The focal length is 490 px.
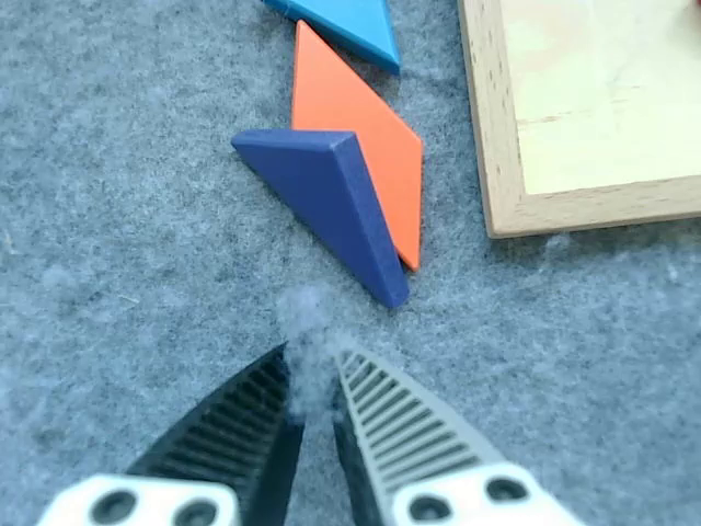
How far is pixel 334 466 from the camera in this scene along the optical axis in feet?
0.437

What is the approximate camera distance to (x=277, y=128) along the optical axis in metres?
0.145

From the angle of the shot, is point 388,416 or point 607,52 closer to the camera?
point 388,416

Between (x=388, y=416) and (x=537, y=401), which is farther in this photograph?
(x=537, y=401)

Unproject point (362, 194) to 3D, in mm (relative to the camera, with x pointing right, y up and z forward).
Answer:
(3, 16, 114)

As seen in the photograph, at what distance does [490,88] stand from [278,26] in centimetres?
6.5

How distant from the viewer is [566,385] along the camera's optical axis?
130 millimetres

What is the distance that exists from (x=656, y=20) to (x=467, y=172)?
0.065 m

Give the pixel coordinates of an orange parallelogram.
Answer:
(367, 153)

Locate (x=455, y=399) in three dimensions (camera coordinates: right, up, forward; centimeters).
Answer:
(2.8, -3.7, 13.2)

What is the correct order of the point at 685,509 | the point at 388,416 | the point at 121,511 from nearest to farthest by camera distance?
the point at 121,511 → the point at 388,416 → the point at 685,509

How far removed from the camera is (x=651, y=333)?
130mm

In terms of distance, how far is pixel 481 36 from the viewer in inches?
5.20

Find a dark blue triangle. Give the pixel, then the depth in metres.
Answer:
(329, 203), 0.120 metres

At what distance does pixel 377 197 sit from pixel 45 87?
0.113 m

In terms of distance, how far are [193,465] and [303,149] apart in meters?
0.069

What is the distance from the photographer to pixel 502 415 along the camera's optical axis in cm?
13.1

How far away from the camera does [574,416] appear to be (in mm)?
130

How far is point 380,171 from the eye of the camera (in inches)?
5.14
